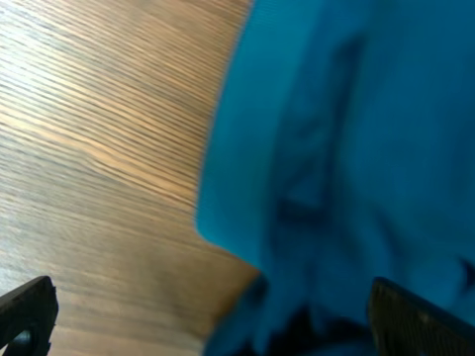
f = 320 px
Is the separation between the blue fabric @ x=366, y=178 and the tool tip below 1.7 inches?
no
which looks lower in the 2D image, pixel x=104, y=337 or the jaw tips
pixel x=104, y=337
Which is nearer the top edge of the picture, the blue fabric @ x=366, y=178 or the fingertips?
the blue fabric @ x=366, y=178
